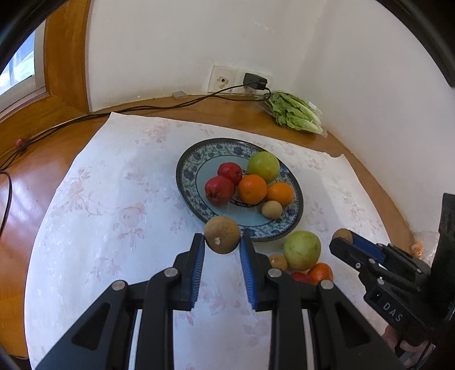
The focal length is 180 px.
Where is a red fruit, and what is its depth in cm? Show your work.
Location: (220, 189)
Edges: (209, 179), (229, 200)
Size in the image = sqrt((229 - 209)**2 + (200 - 179)**2) = 29 px
True size ~ 3.1 cm
Distance from the camera = focal length * true size / size in the image = 180 * 3.1 / 29 = 19.2 cm
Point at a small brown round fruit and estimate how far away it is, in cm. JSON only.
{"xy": [221, 231], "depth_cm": 11.4}
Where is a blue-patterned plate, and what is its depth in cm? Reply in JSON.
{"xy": [198, 165], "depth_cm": 23.4}
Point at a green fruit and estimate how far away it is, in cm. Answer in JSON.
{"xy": [302, 246], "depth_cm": 15.8}
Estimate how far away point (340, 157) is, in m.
0.402
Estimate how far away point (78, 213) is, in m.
0.151
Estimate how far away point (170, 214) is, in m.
0.186
